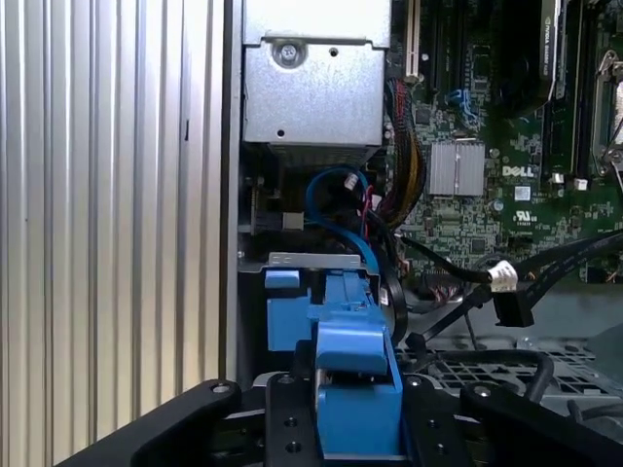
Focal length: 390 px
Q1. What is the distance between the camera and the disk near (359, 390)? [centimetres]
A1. 10.4 cm.

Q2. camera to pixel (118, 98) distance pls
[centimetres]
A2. 33.4 cm.

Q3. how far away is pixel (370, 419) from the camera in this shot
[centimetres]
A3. 10.2 cm.

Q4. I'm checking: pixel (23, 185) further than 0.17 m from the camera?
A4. Yep.

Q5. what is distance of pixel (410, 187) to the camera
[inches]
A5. 9.8 in.

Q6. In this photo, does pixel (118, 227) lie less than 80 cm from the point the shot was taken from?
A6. Yep.

